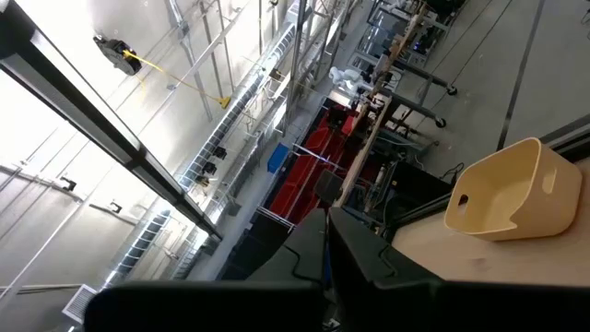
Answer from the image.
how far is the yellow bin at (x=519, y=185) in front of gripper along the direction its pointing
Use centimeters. 27.6 cm
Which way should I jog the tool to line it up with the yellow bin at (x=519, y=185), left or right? Right
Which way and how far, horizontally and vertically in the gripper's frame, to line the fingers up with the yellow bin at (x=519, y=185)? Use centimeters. 29.3 cm to the right and 11.1 cm down
